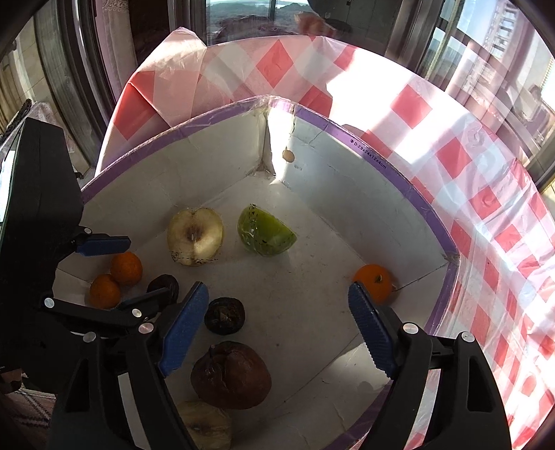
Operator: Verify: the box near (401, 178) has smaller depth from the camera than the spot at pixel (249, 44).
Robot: Yep.
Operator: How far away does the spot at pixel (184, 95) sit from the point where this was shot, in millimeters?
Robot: 164 mm.
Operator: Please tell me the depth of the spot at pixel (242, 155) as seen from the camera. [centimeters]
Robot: 24.9 cm.
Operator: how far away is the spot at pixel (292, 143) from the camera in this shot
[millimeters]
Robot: 234 mm.
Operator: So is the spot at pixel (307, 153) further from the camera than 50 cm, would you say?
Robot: Nope.
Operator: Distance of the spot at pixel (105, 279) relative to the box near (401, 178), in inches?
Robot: 12.1 in.
